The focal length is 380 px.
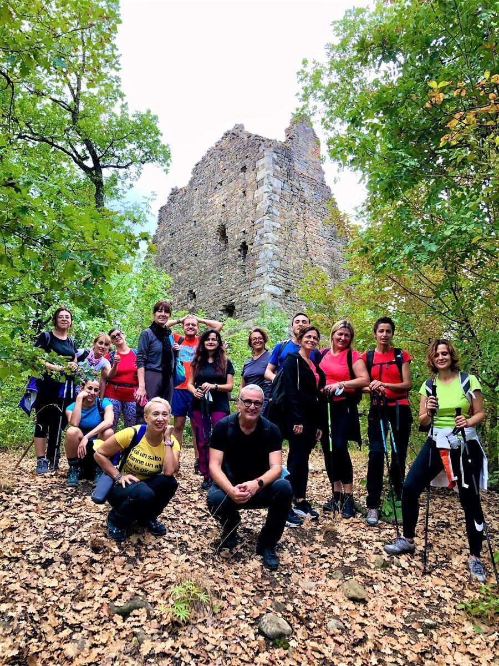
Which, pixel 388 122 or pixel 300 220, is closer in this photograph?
pixel 388 122

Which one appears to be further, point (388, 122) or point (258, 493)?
point (388, 122)

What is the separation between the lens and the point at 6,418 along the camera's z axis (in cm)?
662

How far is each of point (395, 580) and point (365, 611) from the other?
45 centimetres

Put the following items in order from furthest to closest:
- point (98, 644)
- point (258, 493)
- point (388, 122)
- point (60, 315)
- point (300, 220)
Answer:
point (300, 220)
point (60, 315)
point (388, 122)
point (258, 493)
point (98, 644)

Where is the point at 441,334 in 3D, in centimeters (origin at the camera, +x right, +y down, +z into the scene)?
(232, 2, 463)

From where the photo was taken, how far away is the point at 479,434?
4637 millimetres

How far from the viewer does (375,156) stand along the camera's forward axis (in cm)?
375

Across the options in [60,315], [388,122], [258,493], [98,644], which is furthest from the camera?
[60,315]

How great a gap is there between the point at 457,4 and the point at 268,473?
4.21 metres

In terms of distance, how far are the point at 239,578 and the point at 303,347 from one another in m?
2.11

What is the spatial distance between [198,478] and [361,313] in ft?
10.2

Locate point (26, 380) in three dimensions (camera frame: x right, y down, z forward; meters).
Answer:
(-2.84, 0.60, 4.88)

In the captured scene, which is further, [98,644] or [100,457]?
[100,457]

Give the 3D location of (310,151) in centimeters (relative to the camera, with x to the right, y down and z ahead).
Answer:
(200, -595, 1259)

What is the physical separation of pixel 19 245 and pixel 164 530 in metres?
2.51

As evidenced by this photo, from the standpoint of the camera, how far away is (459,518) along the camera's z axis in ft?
13.5

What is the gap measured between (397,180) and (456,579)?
3.54m

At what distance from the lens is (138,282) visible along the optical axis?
324 inches

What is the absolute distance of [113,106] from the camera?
39.3 feet

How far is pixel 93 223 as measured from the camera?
2.42m

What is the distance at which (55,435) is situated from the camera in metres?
4.46

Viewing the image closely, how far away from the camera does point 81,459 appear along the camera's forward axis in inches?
159
